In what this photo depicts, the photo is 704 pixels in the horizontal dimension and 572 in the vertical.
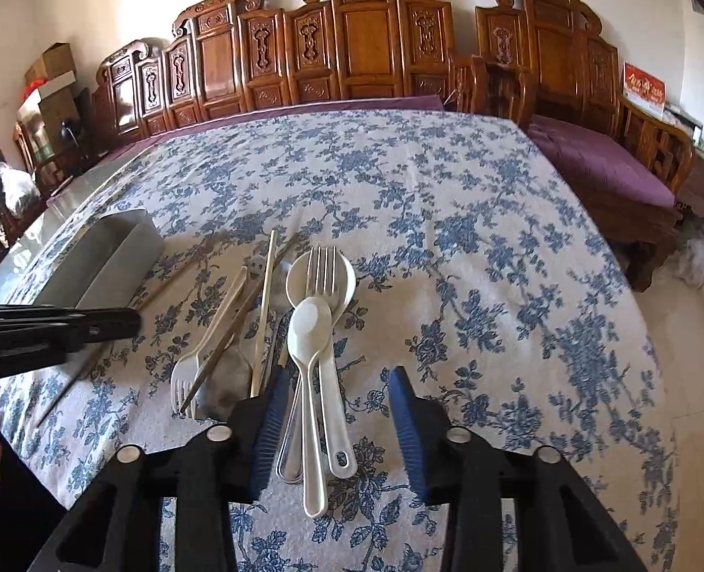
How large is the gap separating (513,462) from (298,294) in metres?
0.201

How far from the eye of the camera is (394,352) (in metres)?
0.217

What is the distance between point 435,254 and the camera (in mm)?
282

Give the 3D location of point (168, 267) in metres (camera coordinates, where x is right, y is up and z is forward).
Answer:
(-0.207, 0.023, 0.309)

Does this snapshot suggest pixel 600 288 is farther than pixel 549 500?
Yes

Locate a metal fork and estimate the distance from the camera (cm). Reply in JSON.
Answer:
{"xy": [321, 271], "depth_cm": 24.9}

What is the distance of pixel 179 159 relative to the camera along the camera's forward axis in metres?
0.564

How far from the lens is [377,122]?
563 millimetres

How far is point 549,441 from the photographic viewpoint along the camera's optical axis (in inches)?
6.14

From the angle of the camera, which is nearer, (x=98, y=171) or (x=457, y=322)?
(x=457, y=322)

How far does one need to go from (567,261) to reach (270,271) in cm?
29.9

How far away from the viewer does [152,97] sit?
122.5 centimetres

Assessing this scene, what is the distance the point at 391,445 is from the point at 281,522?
8.3 centimetres

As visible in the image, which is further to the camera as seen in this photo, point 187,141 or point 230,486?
point 187,141

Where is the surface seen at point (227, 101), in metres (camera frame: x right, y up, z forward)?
(-0.587, 0.898, 1.218)

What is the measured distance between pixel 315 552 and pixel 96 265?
42.7 cm

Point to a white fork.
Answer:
(211, 337)

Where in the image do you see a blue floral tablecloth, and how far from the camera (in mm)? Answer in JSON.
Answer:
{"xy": [492, 287], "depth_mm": 250}

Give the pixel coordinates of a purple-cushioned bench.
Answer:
(603, 170)

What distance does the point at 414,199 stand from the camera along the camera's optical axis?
0.350 meters

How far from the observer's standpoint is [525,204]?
0.334 meters
